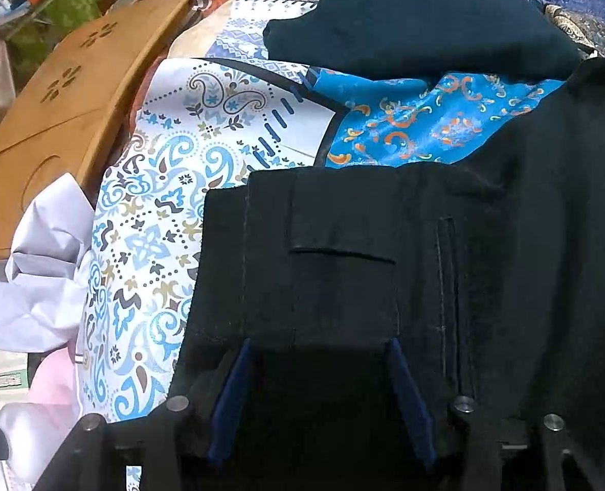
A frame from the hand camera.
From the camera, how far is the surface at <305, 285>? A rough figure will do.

Approx. 0.12m

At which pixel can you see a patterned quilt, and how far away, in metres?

<178, 160>, 0.17m

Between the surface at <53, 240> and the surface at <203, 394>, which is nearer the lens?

The surface at <203, 394>

